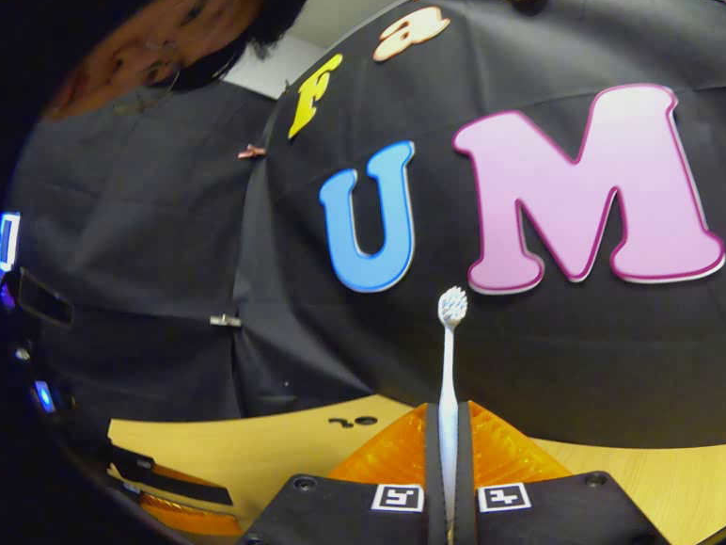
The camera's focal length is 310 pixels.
Operator: Distance to point column 242, row 411 exceeds distance to point column 640, row 151 by how much?
a. 72 centimeters
b. 23 centimeters
c. 41 centimeters
Robot: a.
Operator: What depth does the camera see point column 636, row 176 at?
a. 2 centimeters
b. 23 centimeters
c. 5 centimeters
d. 11 centimeters
Robot: b.
Operator: Camera distance of point column 600, row 297?
a. 28 centimeters
b. 49 centimeters
Robot: a.
Operator: Is point column 257, row 379 at a shallower depth than point column 424, row 59?
a. Yes
b. No
Robot: b.
Operator: What's the distance to point column 219, row 322 from the camera position?
a. 66 centimeters
b. 94 centimeters
Robot: b.
Operator: Point column 640, row 151 from point column 219, row 322, distance?
a. 61 centimeters
b. 115 centimeters
Robot: b.
